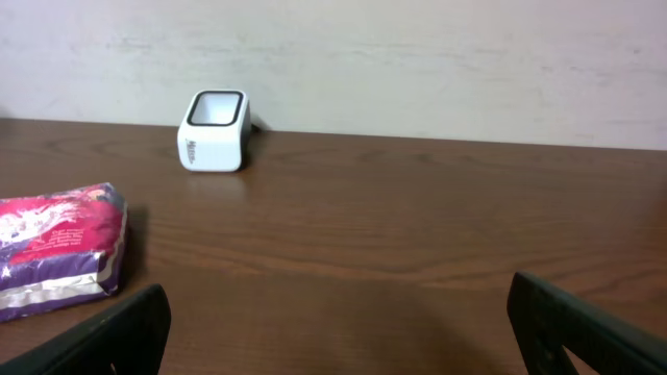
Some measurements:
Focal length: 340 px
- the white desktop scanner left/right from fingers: Left: 16.2 centimeters.
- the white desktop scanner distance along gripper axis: 38.0 centimeters.
